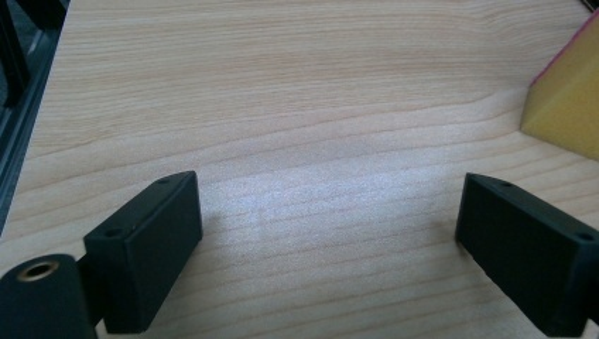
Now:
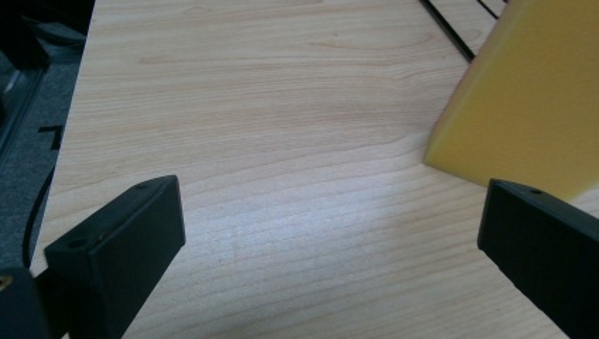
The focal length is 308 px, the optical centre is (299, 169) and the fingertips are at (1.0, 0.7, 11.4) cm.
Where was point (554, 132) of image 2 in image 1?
out of view
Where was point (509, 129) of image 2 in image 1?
out of view
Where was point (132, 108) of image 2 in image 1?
[132, 50]
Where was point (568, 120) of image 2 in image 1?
out of view
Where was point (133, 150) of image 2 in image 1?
[132, 104]
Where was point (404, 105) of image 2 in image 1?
[489, 52]
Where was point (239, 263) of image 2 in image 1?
[268, 260]
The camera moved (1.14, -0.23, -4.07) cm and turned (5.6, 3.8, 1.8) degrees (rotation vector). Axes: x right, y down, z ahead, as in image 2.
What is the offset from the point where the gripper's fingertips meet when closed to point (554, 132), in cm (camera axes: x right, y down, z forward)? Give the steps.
In image 1: out of view, so can't triangulate
Depth: about 12.5 cm
Right of the camera: about 10.5 cm
Down from the camera: about -1.6 cm
Offset = (right, down, depth) - fingertips = (10.5, -1.6, 12.5) - (1.0, 0.7, 11.4) = (9.5, -2.3, 1.1) cm
If I closed now, would that point be between the fingertips? no
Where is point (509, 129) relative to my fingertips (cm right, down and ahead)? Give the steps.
In image 1: out of view, so can't triangulate
Depth: about 13.2 cm
Right of the camera = (x - centre x) * depth / focal length = (509 - 299) * 13.2 / 308 = 9.0 cm
Down from the camera = (y - centre y) * depth / focal length = (129 - 169) * 13.2 / 308 = -1.7 cm
Offset = (right, down, depth) - fingertips = (9.0, -1.7, 13.2) - (1.0, 0.7, 11.4) = (8.0, -2.4, 1.8) cm
If I closed now, would that point be between the fingertips? no
